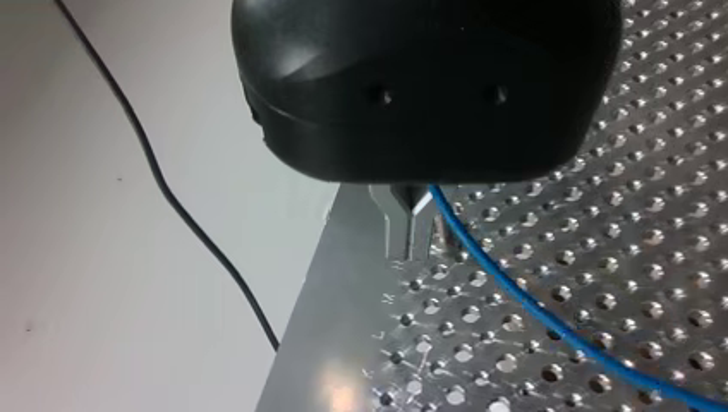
Would you say point (538,266) or point (163,352) is farther from the camera? Return JSON. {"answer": "point (163,352)"}
depth from camera for point (117,244)
(Unit: cm) Return JSON. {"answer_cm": 119.2}
Let me know the depth of point (356,387). (Unit: cm) Return JSON. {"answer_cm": 25.3}
What is the depth value of point (43,114)? (Unit: cm) Return JSON. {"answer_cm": 148.7}
Distance of point (163,352) relative to point (83,297)? (Unit: cm) Return JSON. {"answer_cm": 26.3}
